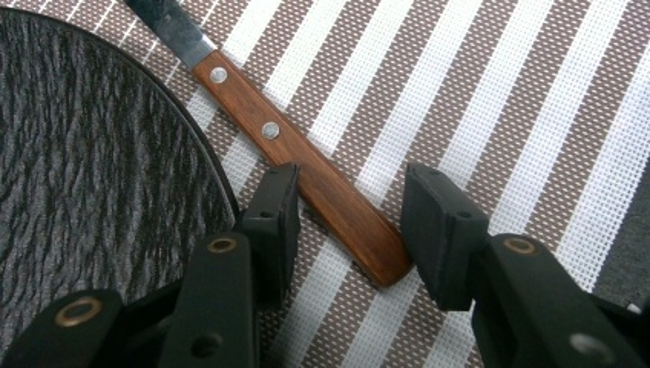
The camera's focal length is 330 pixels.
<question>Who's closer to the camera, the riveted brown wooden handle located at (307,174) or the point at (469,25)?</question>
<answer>riveted brown wooden handle located at (307,174)</answer>
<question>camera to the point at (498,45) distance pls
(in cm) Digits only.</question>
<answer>11.9</answer>
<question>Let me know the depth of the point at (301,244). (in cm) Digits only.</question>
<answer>11.2</answer>
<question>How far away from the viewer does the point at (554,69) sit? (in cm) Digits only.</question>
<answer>11.7</answer>
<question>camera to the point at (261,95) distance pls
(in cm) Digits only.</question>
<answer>11.6</answer>
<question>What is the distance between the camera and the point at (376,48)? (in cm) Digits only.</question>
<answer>12.1</answer>
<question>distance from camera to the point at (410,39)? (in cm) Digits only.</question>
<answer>12.1</answer>
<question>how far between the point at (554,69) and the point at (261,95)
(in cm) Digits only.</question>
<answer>10.4</answer>
